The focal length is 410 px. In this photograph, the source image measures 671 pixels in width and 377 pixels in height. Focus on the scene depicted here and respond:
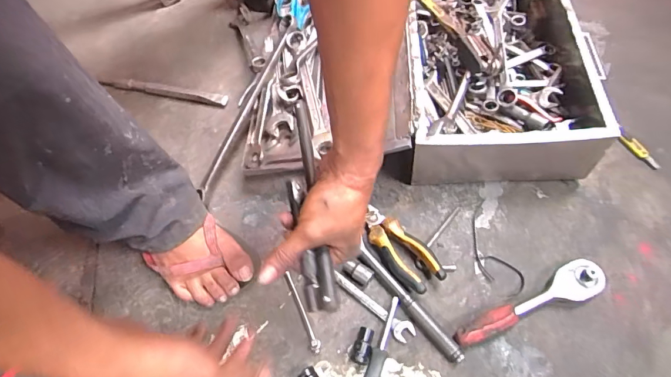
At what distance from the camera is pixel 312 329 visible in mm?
509

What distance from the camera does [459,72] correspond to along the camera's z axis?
628mm

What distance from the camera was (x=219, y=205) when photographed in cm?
59.9

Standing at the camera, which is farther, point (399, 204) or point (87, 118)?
point (399, 204)

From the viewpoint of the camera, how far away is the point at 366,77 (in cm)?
29.9

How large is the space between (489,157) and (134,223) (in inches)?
18.97

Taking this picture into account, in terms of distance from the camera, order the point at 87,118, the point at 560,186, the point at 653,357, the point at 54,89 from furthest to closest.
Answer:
the point at 560,186, the point at 653,357, the point at 87,118, the point at 54,89

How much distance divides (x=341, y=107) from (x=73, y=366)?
253mm

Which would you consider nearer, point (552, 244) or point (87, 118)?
point (87, 118)

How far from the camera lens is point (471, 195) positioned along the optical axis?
59.0cm

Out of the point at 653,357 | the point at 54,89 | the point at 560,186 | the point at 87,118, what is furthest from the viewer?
the point at 560,186

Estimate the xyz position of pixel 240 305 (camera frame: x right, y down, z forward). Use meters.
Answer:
(-0.124, 0.153, 0.535)

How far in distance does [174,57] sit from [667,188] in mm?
836

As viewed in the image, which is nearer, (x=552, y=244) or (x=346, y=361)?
(x=346, y=361)

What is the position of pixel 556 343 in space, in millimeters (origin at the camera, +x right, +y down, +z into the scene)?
(267, 187, 493)

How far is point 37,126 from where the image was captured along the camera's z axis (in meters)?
0.336

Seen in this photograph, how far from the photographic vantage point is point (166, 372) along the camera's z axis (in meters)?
0.301

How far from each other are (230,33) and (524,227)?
2.048 feet

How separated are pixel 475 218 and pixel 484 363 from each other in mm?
188

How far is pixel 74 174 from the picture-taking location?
1.322 feet

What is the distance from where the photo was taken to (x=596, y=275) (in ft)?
1.658

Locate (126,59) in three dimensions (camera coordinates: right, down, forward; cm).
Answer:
(-39.5, -24.3, 77.3)

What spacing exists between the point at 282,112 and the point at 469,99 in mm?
280
